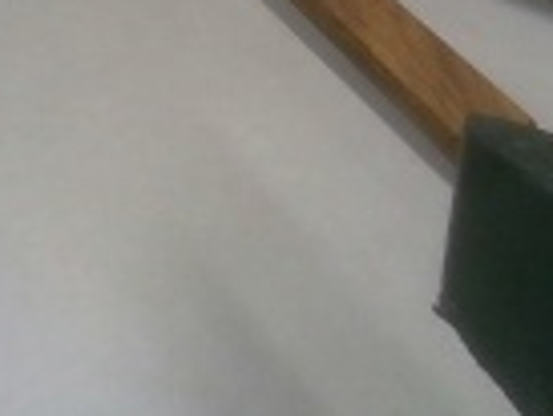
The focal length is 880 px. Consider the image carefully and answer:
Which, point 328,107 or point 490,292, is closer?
point 490,292

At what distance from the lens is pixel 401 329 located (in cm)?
16.8

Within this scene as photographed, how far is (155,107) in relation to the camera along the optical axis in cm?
18.8

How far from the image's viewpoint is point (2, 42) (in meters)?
0.195

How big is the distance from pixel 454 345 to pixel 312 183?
0.040m

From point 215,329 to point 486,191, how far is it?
8.2 centimetres

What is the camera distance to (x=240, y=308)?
0.170 m

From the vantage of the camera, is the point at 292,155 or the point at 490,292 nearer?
the point at 490,292

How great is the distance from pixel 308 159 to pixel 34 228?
0.058m

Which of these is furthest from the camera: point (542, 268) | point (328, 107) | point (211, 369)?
point (328, 107)

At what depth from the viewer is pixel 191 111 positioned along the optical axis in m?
0.187

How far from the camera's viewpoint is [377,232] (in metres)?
0.176

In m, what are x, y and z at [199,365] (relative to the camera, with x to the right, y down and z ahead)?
(-0.015, 0.029, 0.165)

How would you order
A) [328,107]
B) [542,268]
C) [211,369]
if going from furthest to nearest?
[328,107] → [211,369] → [542,268]

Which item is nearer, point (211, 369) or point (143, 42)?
point (211, 369)

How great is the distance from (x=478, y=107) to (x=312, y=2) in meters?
0.040

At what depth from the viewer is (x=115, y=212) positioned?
178 millimetres

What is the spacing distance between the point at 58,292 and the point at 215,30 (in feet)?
0.225

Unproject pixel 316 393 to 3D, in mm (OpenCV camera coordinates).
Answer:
(6, 33, 164)

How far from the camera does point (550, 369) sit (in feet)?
0.296

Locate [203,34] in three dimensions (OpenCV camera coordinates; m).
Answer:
(-0.016, -0.039, 0.195)

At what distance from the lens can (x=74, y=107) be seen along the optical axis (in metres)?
0.188
